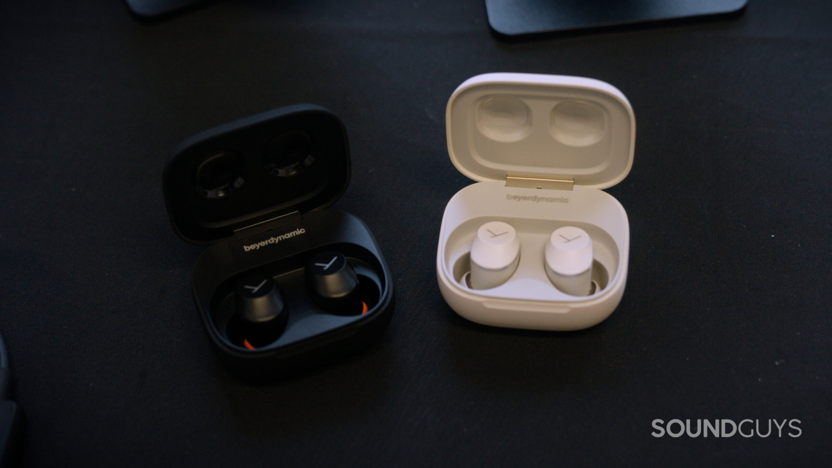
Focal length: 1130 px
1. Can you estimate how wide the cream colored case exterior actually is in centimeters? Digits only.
5.6
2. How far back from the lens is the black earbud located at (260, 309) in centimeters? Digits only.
36.7
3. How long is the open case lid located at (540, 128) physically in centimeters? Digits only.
6.6
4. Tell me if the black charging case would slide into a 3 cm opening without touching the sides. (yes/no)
no
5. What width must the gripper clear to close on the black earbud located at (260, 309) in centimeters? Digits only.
1.6
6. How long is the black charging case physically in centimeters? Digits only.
8.7
